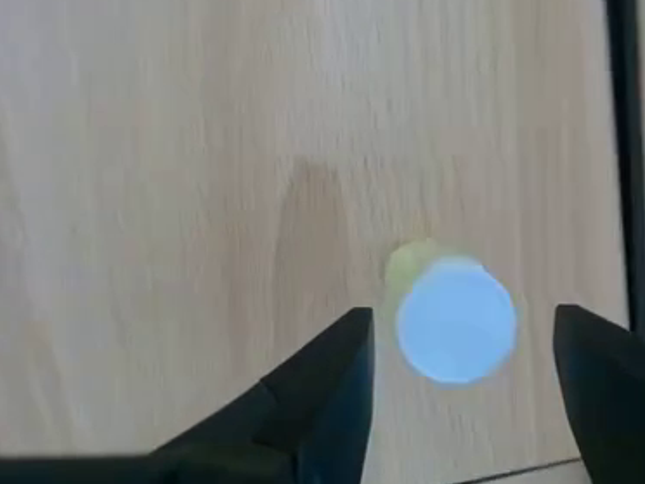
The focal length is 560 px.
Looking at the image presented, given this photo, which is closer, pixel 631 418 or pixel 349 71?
pixel 631 418

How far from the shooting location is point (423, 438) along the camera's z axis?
18.8 cm

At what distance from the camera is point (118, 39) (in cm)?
17.5

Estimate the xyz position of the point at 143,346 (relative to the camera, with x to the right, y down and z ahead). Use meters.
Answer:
(-0.055, 0.033, 0.187)

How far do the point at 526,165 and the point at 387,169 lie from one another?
0.150 feet

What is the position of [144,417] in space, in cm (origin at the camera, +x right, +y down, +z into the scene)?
(-5.6, 5.6, 19.0)

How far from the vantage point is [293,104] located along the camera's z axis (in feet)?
0.576

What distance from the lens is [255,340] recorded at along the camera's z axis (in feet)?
0.608

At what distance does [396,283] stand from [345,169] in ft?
0.140

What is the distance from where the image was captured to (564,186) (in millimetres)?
175

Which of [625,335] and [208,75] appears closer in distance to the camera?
[625,335]

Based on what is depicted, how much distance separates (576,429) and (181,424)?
0.136 m

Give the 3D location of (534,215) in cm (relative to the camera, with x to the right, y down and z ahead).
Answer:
(7.0, -0.9, 17.7)

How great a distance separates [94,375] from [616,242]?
0.176 metres

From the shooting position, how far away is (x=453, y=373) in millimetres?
120

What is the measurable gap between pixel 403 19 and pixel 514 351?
11.4cm

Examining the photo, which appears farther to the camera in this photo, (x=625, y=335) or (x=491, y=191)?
(x=491, y=191)

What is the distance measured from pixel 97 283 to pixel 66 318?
15 mm

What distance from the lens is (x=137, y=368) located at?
18.8cm

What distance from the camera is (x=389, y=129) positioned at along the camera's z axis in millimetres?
175

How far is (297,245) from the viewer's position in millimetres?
181
